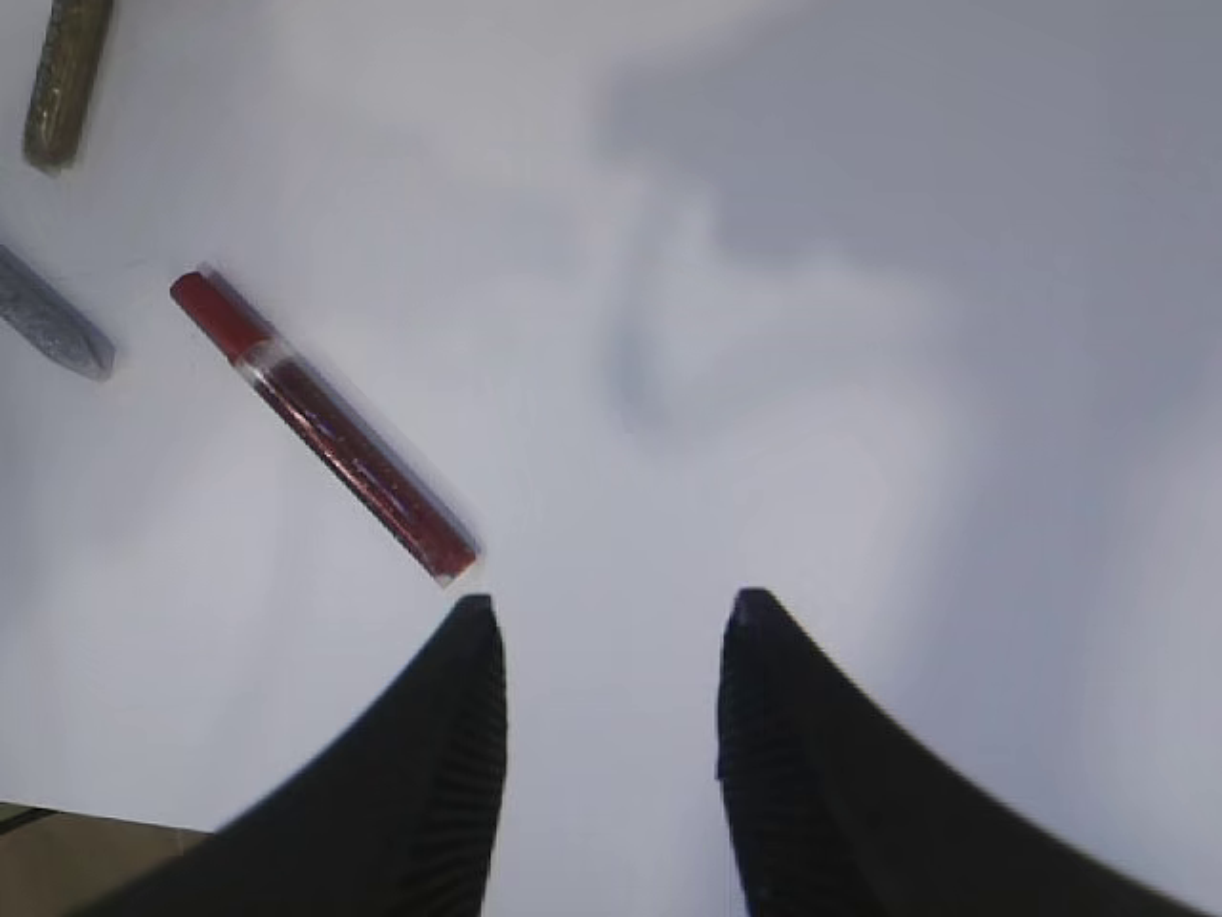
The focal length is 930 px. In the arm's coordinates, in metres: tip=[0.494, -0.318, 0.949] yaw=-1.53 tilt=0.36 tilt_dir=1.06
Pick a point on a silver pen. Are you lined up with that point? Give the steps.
Silver pen: pixel (35, 310)
Where the gripper would land: (763, 388)
Offset right in the image: about -0.250 m
Offset up in the image: about 0.012 m
Image right, in the arm's axes = (cos(yaw), sin(yaw)) = (cos(-1.53), sin(-1.53)) = (0.041, -0.999)
Image up, in the arm's axes = (-sin(yaw), cos(yaw)) = (0.999, 0.041)
Move = offset right * image right + offset up * image up = -0.250 * (0.041, -0.999) + 0.012 * (0.999, 0.041) = (0.002, 0.250) m
Goal = tip + move = (0.494, -0.318) + (0.002, 0.250) = (0.496, -0.068) m
Distance to move = sqrt(0.002^2 + 0.250^2) = 0.250 m
Lined up (within 0.02 m)? 0.250 >= 0.02, so no
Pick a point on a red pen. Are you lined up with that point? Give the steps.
Red pen: pixel (277, 373)
Where the gripper would land: (763, 388)
Offset right in the image: about -0.154 m
Offset up in the image: about -0.004 m
Image right, in the arm's axes = (cos(yaw), sin(yaw)) = (cos(-1.53), sin(-1.53)) = (0.041, -0.999)
Image up, in the arm's axes = (-sin(yaw), cos(yaw)) = (0.999, 0.041)
Move = offset right * image right + offset up * image up = -0.154 * (0.041, -0.999) + (-0.004) * (0.999, 0.041) = (-0.010, 0.154) m
Goal = tip + move = (0.494, -0.318) + (-0.010, 0.154) = (0.484, -0.164) m
Distance to move = sqrt((-0.010)^2 + 0.154^2) = 0.154 m
Lined up (within 0.02 m)? 0.154 >= 0.02, so no
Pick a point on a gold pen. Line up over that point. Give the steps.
Gold pen: pixel (44, 144)
Where the gripper would land: (763, 388)
Offset right in the image: about -0.237 m
Offset up in the image: about 0.067 m
Image right, in the arm's axes = (cos(yaw), sin(yaw)) = (cos(-1.53), sin(-1.53)) = (0.041, -0.999)
Image up, in the arm's axes = (-sin(yaw), cos(yaw)) = (0.999, 0.041)
Move = offset right * image right + offset up * image up = -0.237 * (0.041, -0.999) + 0.067 * (0.999, 0.041) = (0.057, 0.240) m
Goal = tip + move = (0.494, -0.318) + (0.057, 0.240) = (0.551, -0.078) m
Distance to move = sqrt(0.057^2 + 0.240^2) = 0.247 m
Already lined up (within 0.02 m)? 0.247 >= 0.02, so no
